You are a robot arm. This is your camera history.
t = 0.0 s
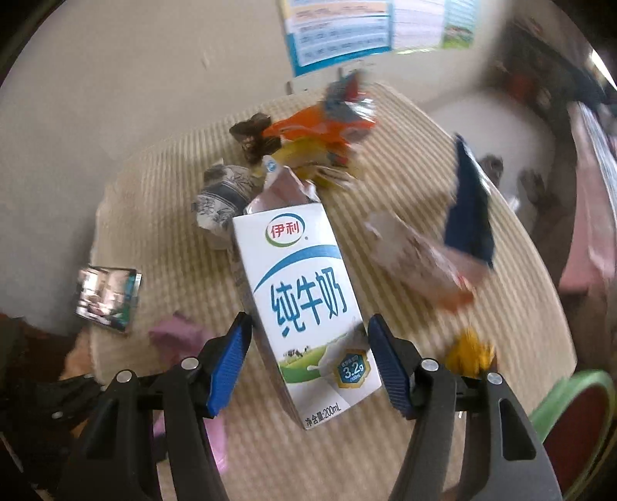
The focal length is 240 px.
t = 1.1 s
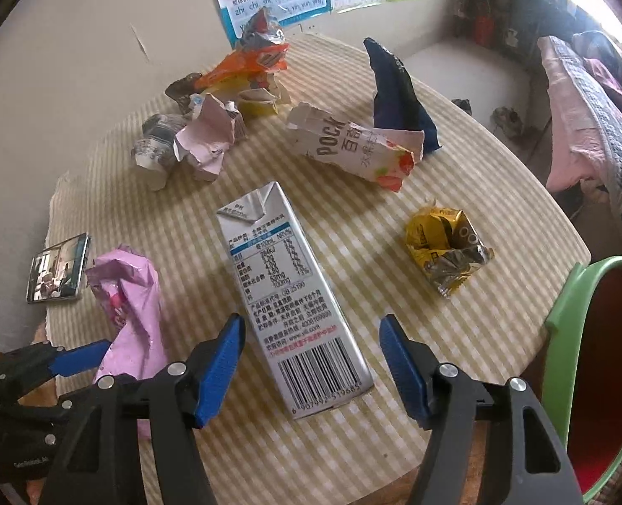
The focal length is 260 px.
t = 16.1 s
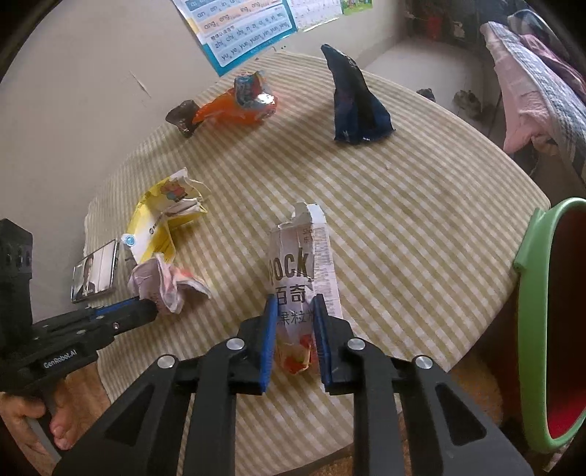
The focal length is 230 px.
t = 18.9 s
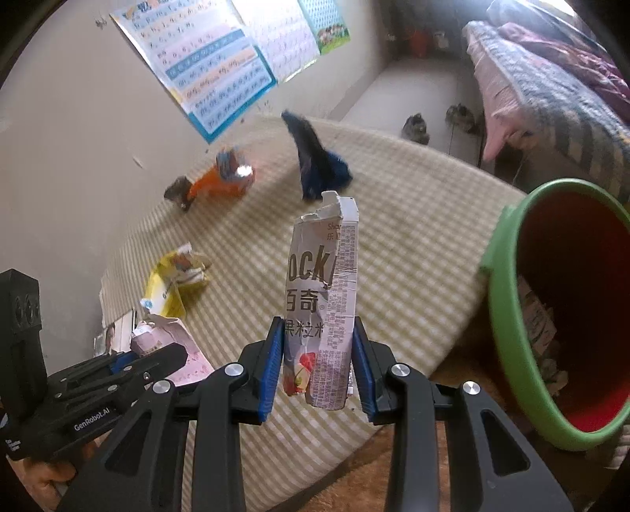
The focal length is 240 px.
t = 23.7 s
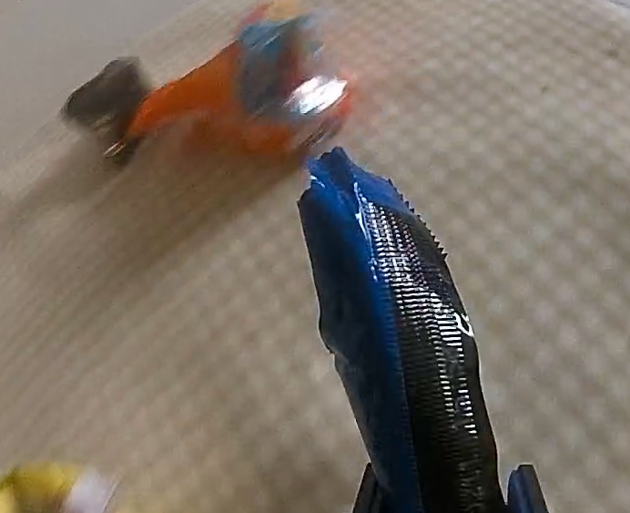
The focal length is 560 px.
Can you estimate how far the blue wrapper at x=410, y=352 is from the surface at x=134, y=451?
6.3 inches.
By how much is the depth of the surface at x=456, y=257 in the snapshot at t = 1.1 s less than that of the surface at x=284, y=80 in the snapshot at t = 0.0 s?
12.6 inches.
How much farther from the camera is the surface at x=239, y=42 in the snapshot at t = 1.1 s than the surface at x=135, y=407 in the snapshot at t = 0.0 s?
5.2 inches.
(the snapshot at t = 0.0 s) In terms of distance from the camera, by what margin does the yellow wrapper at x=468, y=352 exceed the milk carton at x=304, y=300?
1.1 inches.
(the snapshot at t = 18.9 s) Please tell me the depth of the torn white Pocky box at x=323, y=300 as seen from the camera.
4.1 inches.
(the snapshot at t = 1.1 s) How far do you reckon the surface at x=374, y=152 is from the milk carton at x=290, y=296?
4.5 inches.
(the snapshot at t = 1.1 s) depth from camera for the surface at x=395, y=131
6.7 inches.
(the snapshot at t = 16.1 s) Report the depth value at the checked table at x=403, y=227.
6.1 inches.
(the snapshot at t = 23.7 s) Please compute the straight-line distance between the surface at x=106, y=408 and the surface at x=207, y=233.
3.5 inches.
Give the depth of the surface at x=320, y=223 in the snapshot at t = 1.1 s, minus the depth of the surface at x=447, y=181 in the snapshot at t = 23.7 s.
-1.4 inches.
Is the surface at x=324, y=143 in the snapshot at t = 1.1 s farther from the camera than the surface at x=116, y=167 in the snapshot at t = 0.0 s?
No.
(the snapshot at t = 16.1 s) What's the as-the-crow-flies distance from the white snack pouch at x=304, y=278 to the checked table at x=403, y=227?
3.5 inches.
